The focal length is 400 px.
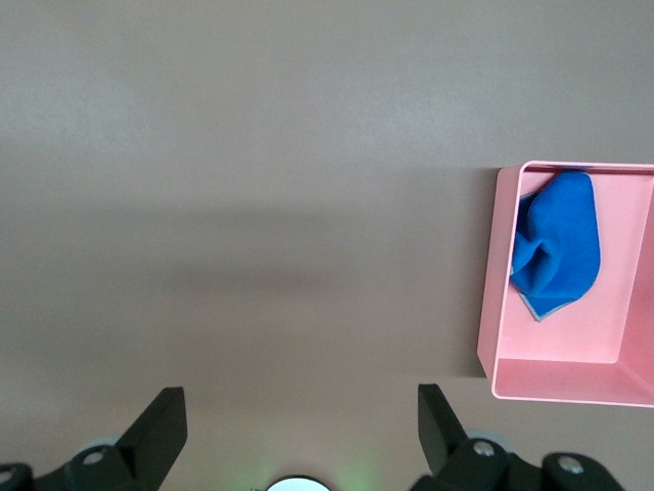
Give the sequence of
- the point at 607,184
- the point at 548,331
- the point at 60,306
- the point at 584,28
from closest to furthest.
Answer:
1. the point at 584,28
2. the point at 607,184
3. the point at 548,331
4. the point at 60,306

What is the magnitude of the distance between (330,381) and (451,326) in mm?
219

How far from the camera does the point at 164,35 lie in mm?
566

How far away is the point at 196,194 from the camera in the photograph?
2.009 ft

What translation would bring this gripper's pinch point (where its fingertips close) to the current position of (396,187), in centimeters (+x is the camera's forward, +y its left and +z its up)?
(42.8, -11.2, 14.8)

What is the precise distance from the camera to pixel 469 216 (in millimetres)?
594

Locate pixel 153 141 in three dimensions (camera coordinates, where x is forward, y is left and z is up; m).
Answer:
(0.599, 0.268, 0.161)

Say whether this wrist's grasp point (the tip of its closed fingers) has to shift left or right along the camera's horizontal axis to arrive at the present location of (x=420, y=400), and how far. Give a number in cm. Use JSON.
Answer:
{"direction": "right", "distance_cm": 4.4}

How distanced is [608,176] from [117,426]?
91.3cm

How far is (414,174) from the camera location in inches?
23.05

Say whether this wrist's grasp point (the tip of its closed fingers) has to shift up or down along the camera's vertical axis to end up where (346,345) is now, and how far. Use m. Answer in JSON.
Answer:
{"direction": "down", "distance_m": 0.101}

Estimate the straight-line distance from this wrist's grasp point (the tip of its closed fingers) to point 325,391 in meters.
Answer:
0.540

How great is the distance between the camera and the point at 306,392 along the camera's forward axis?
67.4 centimetres

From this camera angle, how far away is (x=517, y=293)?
612mm

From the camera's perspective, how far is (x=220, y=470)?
720 millimetres

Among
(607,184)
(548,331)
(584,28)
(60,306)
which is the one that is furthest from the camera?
(60,306)

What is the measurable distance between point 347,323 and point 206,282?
0.238m

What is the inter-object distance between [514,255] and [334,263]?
0.258 meters

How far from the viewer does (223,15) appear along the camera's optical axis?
1.824 feet

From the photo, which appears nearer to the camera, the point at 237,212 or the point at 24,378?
the point at 237,212

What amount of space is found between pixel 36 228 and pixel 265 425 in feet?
1.659

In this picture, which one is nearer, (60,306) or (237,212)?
(237,212)

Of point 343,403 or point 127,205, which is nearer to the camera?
point 127,205

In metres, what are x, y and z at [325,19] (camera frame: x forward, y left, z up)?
(0.549, 0.006, 0.317)

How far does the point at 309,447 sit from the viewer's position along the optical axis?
27.46 inches

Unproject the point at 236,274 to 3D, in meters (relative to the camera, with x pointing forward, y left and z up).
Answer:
(0.636, 0.149, -0.044)

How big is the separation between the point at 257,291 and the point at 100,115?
0.359 m
